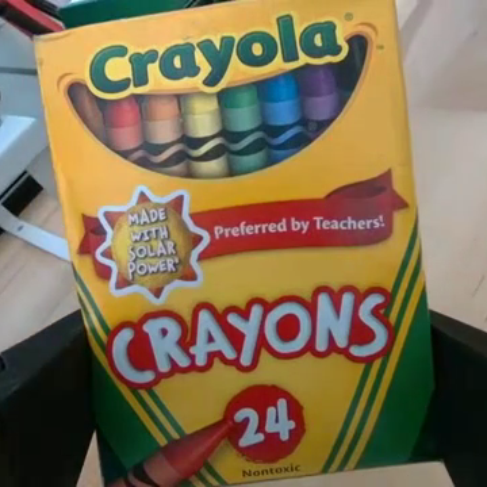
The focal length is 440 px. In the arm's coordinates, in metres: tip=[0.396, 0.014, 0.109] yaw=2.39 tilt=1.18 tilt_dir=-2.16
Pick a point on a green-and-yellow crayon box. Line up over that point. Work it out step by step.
Green-and-yellow crayon box: at (227, 103)
Going straight down, the gripper lands at: (257, 323)
Offset right in the image ~ 0.012 m, after correcting for the viewing angle (in raw pixels, the point is left of the landing spot)
Offset up in the image ~ 0.010 m
Image right, in the arm's axes = (cos(yaw), sin(yaw)) = (cos(2.39), sin(2.39)) = (-0.731, 0.683)
Image up, in the arm's axes = (-sin(yaw), cos(yaw)) = (-0.683, -0.731)
Move = offset right * image right + offset up * image up = 0.012 * (-0.731, 0.683) + 0.010 * (-0.683, -0.731) = (-0.016, 0.001) m
Goal = tip + move = (0.396, 0.014) + (-0.016, 0.001) = (0.380, 0.015) m
Distance to move = sqrt((-0.016)**2 + 0.001**2) = 0.016 m
Lined up already (within 0.02 m)? 0.016 < 0.02, so yes
